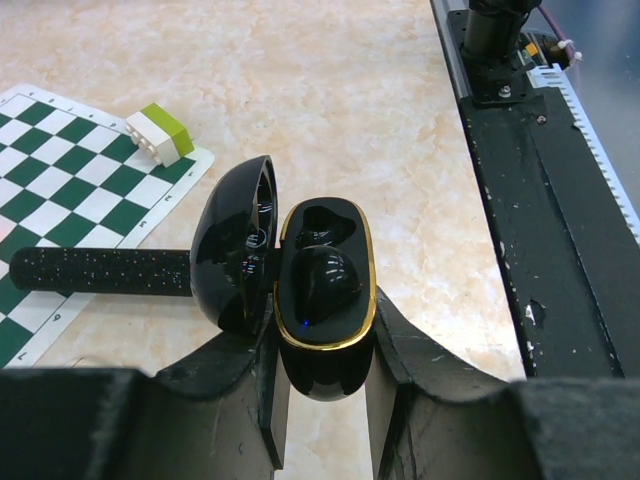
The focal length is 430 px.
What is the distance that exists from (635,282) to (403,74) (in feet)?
1.121

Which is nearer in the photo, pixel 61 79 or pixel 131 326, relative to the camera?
pixel 131 326

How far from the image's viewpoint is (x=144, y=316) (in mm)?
369

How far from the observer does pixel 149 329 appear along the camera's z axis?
362mm

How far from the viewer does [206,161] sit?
46.9cm

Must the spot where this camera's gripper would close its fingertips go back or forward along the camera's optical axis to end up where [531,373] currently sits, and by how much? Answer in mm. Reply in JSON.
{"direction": "forward", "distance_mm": 171}

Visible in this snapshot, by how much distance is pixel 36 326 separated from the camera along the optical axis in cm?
36.9

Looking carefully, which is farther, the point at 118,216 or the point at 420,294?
the point at 118,216

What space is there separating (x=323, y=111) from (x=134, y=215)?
0.782 feet

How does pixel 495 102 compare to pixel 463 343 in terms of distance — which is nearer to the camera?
pixel 463 343

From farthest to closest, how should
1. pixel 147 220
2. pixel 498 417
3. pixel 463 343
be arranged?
1. pixel 147 220
2. pixel 463 343
3. pixel 498 417

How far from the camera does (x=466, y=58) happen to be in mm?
524

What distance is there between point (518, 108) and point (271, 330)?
1.547 feet

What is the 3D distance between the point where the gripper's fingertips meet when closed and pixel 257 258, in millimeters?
57

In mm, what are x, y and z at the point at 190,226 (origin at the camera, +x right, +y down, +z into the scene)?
(-125, -13, 421)

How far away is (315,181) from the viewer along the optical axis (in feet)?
1.455

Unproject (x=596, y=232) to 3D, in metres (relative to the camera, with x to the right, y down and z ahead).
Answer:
(0.246, -0.007, 0.378)

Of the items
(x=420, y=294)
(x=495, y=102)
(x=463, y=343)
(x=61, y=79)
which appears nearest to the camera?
(x=463, y=343)

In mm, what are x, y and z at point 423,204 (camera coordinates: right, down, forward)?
(100, -34, 417)

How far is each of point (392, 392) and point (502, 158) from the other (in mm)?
421

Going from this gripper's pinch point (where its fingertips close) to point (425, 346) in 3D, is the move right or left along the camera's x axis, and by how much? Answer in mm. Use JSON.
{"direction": "right", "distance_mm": 20}

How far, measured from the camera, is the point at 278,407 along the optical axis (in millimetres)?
105

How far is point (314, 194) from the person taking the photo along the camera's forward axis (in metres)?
0.434

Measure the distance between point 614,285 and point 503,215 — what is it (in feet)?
0.349

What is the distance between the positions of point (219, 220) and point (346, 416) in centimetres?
25.9

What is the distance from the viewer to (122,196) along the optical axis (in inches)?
17.65

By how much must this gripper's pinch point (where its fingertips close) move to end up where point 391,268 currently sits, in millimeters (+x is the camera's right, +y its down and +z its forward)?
(61, 6, 230)
